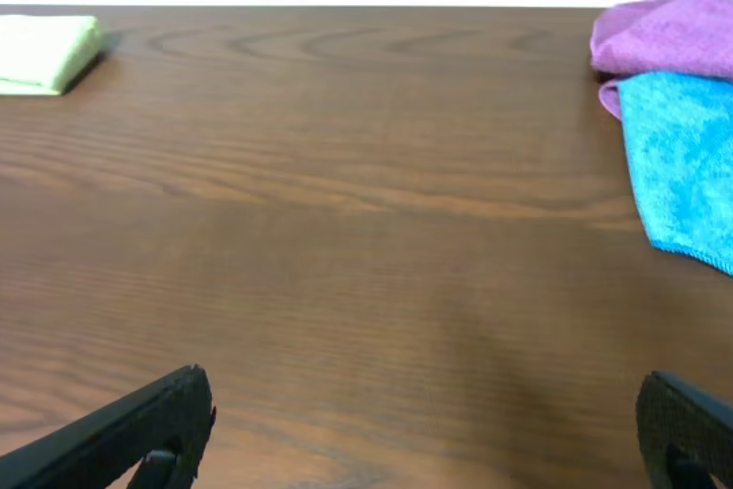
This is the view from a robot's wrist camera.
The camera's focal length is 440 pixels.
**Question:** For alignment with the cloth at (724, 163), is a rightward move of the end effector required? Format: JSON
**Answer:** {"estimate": true}

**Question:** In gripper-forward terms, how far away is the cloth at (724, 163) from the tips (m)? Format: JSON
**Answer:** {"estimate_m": 0.248}

